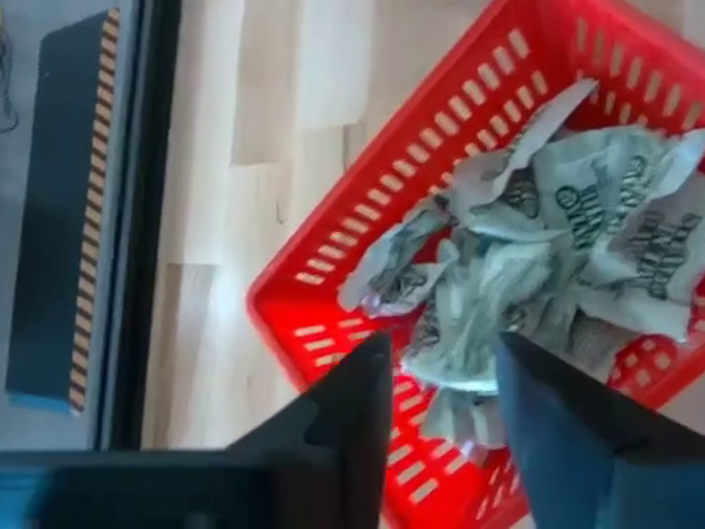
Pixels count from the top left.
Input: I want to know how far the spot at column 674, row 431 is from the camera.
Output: 2.3 in
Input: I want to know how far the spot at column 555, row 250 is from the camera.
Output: 5.8 in
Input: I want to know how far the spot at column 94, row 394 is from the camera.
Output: 11.2 in
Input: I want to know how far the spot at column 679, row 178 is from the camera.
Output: 4.8 in
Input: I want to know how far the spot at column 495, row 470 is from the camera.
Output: 6.0 in
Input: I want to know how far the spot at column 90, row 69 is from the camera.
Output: 74.0 in
